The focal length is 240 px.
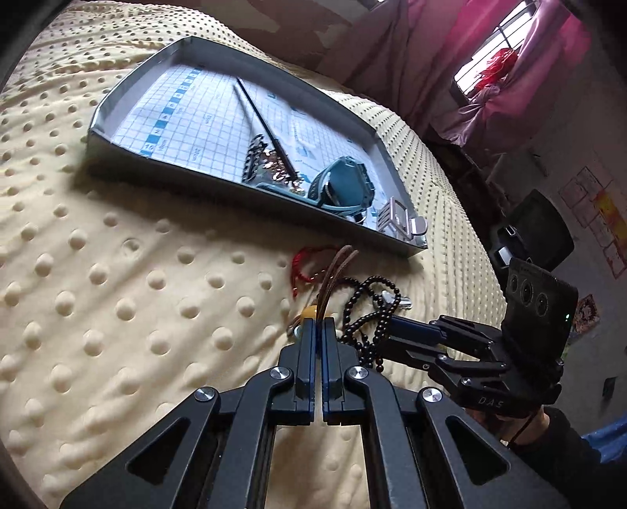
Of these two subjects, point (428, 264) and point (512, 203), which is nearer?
point (428, 264)

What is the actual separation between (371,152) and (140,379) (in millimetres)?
416

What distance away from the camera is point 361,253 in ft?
0.73

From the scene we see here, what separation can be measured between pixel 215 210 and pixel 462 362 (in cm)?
18.9

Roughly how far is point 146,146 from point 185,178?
0.06 m

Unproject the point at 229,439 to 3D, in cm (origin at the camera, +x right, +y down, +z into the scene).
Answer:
(-2.3, 4.6, 4.8)

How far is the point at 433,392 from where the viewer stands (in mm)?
65

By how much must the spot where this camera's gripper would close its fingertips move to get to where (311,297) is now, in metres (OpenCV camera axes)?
(-0.002, -0.012, 0.027)

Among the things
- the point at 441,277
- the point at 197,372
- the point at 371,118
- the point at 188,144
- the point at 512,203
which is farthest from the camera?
the point at 512,203

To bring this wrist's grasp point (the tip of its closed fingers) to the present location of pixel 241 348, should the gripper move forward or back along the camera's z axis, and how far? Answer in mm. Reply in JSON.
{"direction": "back", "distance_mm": 25}

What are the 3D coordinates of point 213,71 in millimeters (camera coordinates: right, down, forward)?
(-126, -239, 206)

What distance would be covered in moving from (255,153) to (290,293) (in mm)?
122

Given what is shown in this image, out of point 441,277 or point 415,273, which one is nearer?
point 415,273

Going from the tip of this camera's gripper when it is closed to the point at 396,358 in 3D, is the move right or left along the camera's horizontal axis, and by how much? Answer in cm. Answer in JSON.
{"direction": "right", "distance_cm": 5.8}

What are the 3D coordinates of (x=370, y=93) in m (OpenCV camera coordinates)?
(0.262, -0.799, 0.902)

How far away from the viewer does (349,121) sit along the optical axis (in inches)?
13.47

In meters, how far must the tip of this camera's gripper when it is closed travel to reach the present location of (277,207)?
0.08

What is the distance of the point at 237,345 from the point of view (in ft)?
0.34

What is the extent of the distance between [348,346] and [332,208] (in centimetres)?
12.1

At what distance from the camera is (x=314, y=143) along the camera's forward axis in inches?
10.56

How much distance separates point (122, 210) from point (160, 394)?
0.299 feet

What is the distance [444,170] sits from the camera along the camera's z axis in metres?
1.09

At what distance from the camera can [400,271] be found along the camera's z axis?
25.2 centimetres

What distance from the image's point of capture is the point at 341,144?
314 millimetres

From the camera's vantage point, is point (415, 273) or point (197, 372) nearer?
point (197, 372)

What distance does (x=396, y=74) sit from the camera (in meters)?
0.80

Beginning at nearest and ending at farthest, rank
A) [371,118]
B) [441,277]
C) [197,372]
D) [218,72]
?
1. [197,372]
2. [218,72]
3. [441,277]
4. [371,118]
